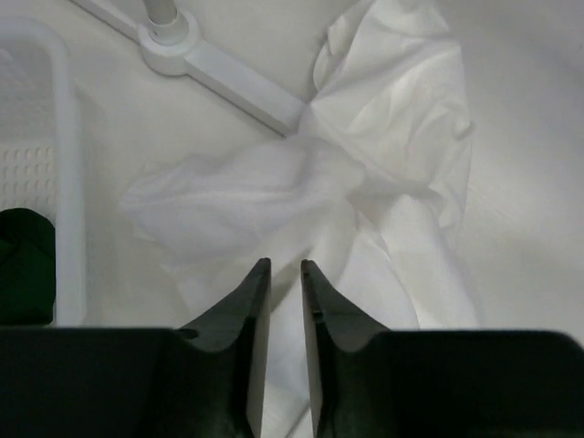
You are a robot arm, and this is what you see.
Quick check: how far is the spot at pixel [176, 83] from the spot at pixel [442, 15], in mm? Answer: About 275 millimeters, straight-line.
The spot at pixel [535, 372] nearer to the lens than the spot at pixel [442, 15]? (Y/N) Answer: Y.
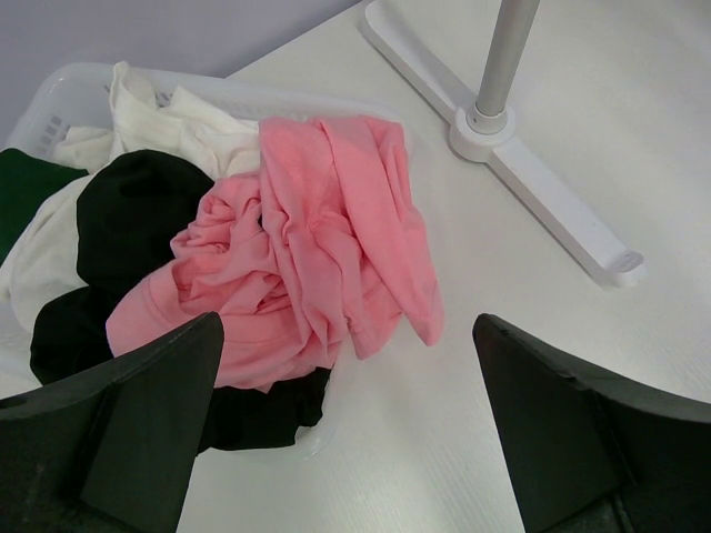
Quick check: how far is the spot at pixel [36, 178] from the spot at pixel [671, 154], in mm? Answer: About 530 millimeters, straight-line.
